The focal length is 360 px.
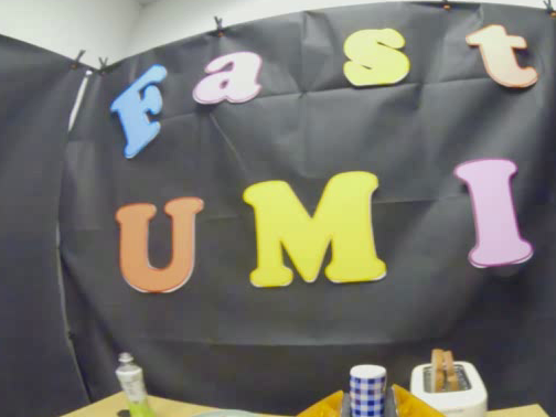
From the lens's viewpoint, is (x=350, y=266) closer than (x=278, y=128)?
Yes

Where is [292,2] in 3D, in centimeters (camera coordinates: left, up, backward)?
(1.1, 95.6, -120.7)

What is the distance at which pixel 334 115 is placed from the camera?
3.087 ft

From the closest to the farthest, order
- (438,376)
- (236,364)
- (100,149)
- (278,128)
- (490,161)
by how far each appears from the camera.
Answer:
(438,376), (490,161), (236,364), (278,128), (100,149)

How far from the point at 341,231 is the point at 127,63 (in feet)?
3.846

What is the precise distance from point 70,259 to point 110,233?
0.694 ft

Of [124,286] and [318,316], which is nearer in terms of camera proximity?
[318,316]

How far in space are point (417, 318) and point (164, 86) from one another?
1.160 metres

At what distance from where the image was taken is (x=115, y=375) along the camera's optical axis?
3.237 ft

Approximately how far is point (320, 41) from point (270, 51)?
0.161 m

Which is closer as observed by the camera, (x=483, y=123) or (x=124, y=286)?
(x=483, y=123)

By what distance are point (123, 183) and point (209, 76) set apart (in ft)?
1.568

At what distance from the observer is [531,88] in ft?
2.561

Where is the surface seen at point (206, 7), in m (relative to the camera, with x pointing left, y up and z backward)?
(0.463, 1.220, -1.563)

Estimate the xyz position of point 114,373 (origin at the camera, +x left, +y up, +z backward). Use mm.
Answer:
(602, -592, -989)

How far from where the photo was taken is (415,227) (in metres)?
0.816

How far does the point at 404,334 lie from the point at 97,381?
41.81 inches

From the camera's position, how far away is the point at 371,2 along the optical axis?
3.409 feet

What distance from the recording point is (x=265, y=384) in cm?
84.2

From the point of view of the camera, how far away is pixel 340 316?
827 millimetres

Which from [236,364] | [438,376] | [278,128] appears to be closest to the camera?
[438,376]

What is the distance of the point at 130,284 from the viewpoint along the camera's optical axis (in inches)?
40.27

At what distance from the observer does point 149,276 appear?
1010mm
